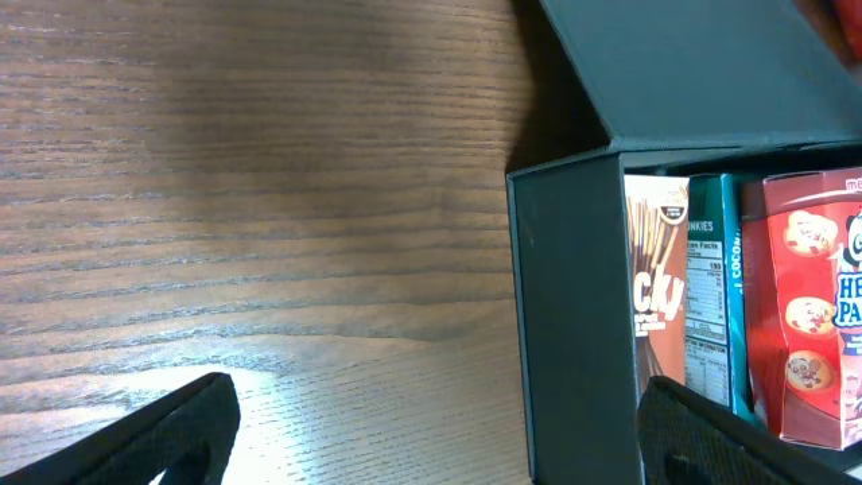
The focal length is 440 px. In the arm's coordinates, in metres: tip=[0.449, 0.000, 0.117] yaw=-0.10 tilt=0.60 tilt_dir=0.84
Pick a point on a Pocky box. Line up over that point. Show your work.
Pocky box: pixel (656, 194)
Going straight down, the gripper lands at: (335, 315)
Offset right in the picture: about 0.165 m
Offset up in the picture: about 0.064 m
Picture right, in the arm's axes = (cos(yaw), sin(yaw)) = (cos(-0.10), sin(-0.10)) = (0.995, -0.100)
Picture up, in the arm's axes = (-sin(yaw), cos(yaw)) = (0.100, 0.995)
Move = offset right * picture right + offset up * picture up = 0.165 * (0.995, -0.100) + 0.064 * (0.100, 0.995) = (0.171, 0.047) m
Goal = tip + move = (0.449, 0.000) + (0.171, 0.047) = (0.620, 0.047) m
Distance to move = sqrt(0.171^2 + 0.047^2) = 0.177 m
Lined up already (within 0.02 m)? 0.177 >= 0.02, so no
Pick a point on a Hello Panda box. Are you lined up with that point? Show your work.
Hello Panda box: pixel (800, 206)
Going straight down, the gripper lands at: (335, 315)
Offset right in the picture: about 0.215 m
Offset up in the picture: about 0.056 m
Picture right, in the arm's axes = (cos(yaw), sin(yaw)) = (cos(-0.10), sin(-0.10)) = (0.995, -0.100)
Picture up, in the arm's axes = (-sin(yaw), cos(yaw)) = (0.100, 0.995)
Move = offset right * picture right + offset up * picture up = 0.215 * (0.995, -0.100) + 0.056 * (0.100, 0.995) = (0.220, 0.034) m
Goal = tip + move = (0.449, 0.000) + (0.220, 0.034) = (0.669, 0.034) m
Distance to move = sqrt(0.220^2 + 0.034^2) = 0.223 m
Lined up (within 0.02 m)? 0.223 >= 0.02, so no
